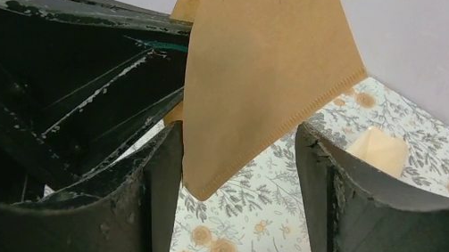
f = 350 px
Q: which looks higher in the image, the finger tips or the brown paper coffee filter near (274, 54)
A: The brown paper coffee filter near (274, 54).
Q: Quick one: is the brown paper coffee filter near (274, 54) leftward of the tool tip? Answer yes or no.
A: No.
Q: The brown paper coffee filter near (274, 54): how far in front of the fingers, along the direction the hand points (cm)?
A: 1.6 centimeters.
